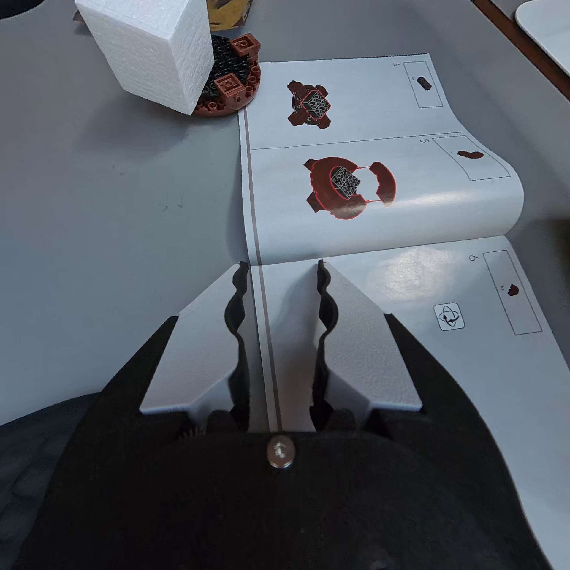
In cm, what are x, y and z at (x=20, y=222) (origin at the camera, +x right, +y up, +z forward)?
(-17.8, 4.2, 16.1)

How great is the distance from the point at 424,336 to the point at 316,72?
23.2 cm

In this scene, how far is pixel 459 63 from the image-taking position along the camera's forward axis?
21.6 cm

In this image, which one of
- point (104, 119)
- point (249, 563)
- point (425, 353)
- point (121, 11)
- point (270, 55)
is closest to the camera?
point (249, 563)

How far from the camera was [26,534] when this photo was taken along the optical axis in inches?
3.89

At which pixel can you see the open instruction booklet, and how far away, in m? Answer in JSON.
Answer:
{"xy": [370, 123], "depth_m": 0.191}

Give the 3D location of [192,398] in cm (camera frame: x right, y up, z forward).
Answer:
(-2.5, -3.0, 6.4)

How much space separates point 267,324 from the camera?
0.145 m

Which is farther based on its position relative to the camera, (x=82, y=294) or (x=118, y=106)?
(x=118, y=106)

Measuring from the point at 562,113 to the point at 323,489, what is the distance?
1.084 feet

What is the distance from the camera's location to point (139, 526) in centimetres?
4.1

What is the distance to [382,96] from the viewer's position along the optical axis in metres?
0.201

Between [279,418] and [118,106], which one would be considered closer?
[279,418]

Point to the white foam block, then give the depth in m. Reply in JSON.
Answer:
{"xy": [148, 46], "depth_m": 0.131}

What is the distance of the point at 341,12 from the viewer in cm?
23.4

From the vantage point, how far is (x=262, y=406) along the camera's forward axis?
132 millimetres

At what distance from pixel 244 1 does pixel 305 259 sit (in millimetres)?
251

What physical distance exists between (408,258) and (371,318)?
89 millimetres

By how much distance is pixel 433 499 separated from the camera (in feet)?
0.143
